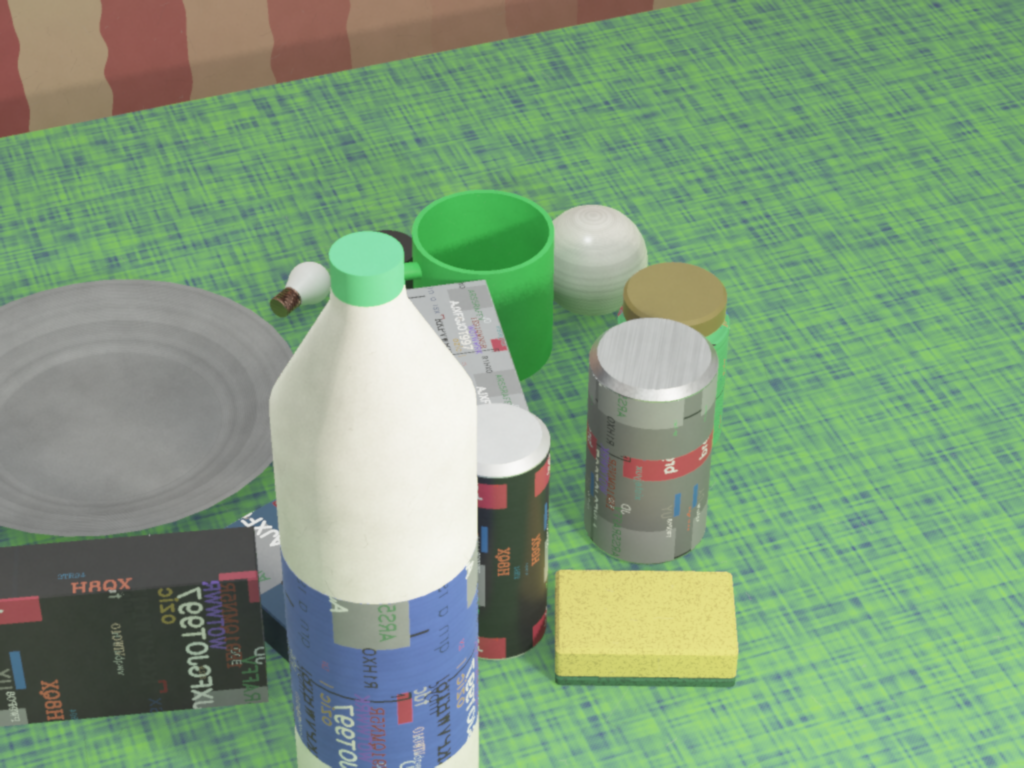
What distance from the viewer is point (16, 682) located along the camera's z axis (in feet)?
3.801

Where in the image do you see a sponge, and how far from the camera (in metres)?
[645,629], 1.195 metres

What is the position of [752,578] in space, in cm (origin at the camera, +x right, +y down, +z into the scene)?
(12.7, 10.3, 126.0)

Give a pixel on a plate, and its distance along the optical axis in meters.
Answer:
(130, 405), 1.360 meters

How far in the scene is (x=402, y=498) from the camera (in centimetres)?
99.0

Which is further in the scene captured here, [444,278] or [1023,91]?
[1023,91]

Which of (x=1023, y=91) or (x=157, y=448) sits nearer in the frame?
(x=157, y=448)

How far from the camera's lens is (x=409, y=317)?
0.975 meters

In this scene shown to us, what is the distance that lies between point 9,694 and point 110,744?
5.5 centimetres

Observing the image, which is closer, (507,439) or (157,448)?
(507,439)

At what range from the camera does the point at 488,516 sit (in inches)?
45.04

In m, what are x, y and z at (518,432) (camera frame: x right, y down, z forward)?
(0.003, 0.023, 1.146)

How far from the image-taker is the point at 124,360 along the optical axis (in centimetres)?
139.1

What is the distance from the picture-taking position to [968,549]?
4.192 ft

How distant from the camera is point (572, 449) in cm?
133.8

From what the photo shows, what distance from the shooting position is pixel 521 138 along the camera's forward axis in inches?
62.05

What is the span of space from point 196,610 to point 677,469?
25.8 centimetres

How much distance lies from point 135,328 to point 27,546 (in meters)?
0.277

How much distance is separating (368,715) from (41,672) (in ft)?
0.604
